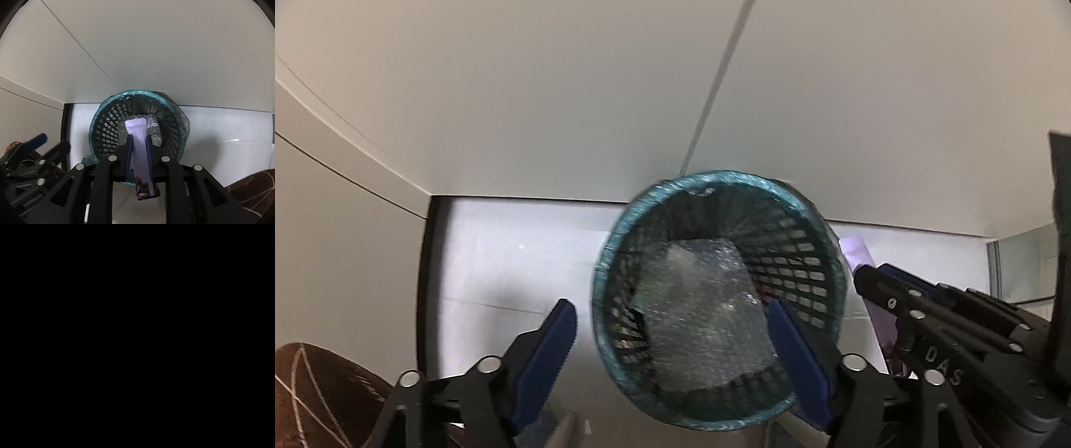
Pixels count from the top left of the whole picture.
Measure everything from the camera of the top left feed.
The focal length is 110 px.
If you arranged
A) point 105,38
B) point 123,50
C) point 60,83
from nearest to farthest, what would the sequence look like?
point 105,38
point 123,50
point 60,83

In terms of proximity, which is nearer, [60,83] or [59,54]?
[59,54]

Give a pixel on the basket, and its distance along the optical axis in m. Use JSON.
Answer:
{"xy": [134, 91], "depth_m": 0.296}

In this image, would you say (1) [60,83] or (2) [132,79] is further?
(1) [60,83]

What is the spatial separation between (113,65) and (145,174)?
186 mm

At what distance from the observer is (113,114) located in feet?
1.21

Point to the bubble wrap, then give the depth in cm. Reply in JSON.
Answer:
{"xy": [152, 124], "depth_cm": 42.4}

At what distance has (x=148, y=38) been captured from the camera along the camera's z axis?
0.11 meters

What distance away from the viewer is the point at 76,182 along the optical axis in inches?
1.85

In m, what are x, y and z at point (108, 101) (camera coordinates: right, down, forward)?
(-0.096, -0.032, 0.306)

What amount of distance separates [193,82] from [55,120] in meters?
0.67

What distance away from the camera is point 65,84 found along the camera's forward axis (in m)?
0.27

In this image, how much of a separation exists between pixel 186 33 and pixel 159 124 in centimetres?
38.0

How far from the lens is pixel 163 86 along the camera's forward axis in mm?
263

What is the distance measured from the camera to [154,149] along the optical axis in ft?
0.31

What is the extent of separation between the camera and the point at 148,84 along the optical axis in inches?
10.13

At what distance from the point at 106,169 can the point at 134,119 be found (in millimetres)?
85

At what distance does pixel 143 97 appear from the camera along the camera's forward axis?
0.30 m

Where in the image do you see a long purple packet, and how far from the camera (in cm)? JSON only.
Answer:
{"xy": [138, 130], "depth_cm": 13.2}

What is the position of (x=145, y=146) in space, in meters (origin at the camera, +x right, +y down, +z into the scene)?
(0.006, 0.042, 0.123)
